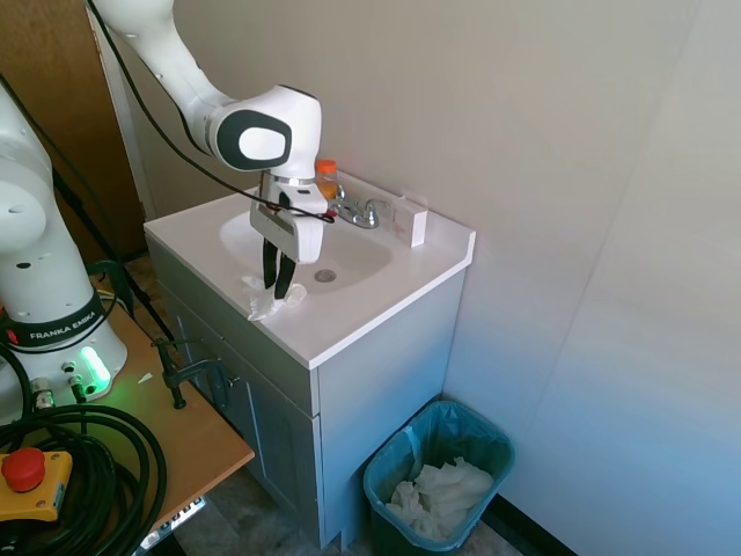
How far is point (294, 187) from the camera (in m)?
0.724
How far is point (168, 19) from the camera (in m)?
0.568
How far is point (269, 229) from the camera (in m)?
0.792
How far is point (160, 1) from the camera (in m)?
0.521
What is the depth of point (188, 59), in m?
0.659
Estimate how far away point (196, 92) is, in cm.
68.8
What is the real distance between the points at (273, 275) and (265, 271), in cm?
1.9
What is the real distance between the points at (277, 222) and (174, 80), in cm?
25.5
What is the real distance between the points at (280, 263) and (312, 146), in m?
0.203
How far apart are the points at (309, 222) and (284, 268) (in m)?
0.108
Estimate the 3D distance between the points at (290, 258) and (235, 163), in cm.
18.4
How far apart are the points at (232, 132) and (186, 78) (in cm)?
12.9
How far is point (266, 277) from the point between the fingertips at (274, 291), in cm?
3.1
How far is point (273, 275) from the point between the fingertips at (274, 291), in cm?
3.3
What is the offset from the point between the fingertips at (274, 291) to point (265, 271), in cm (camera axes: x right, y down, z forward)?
-1.7, -3.6, 0.0
